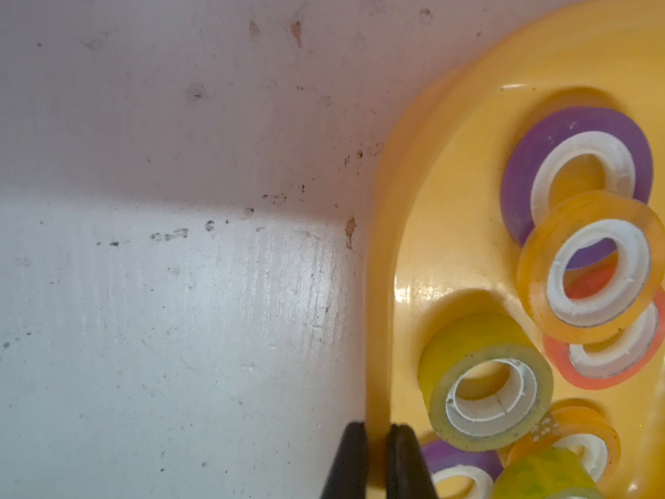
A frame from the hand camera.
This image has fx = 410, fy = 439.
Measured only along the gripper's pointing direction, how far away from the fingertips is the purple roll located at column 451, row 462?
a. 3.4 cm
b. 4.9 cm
b
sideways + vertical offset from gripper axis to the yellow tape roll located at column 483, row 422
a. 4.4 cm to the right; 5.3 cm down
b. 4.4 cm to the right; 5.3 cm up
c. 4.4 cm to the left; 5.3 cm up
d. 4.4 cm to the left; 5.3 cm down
a
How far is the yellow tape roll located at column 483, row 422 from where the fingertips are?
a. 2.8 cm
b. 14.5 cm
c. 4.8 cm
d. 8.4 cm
d
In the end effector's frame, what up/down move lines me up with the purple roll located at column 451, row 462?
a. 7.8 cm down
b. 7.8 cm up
a
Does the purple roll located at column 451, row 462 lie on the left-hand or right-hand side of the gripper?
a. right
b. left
a
